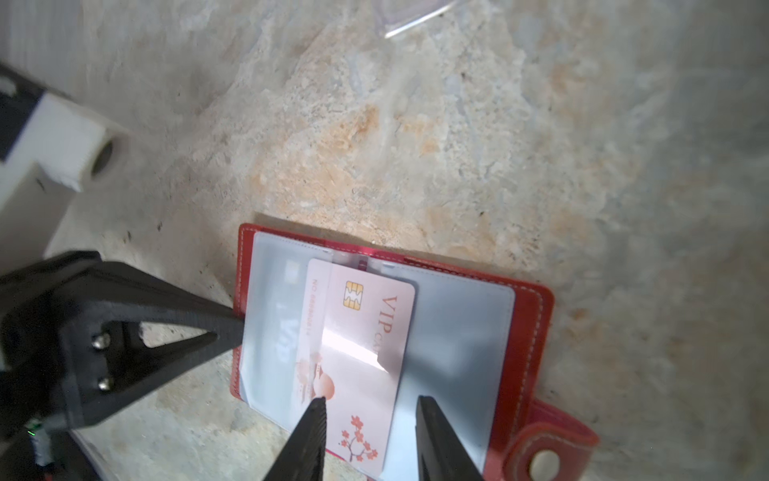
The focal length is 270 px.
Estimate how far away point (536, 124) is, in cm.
10.2
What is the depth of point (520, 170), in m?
0.105
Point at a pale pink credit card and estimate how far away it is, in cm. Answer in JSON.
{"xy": [365, 333], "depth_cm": 12.4}
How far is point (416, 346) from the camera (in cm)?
11.3
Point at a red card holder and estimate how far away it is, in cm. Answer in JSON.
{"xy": [286, 333], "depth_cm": 14.7}
